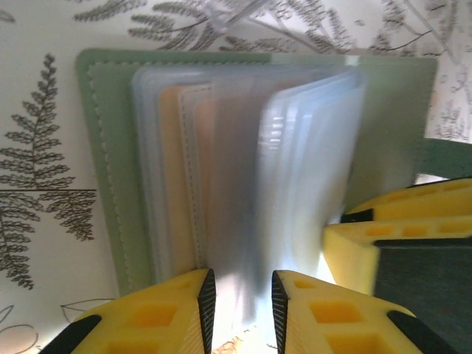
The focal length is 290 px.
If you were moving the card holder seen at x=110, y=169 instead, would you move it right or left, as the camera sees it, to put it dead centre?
Right

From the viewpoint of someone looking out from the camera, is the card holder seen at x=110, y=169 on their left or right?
Left

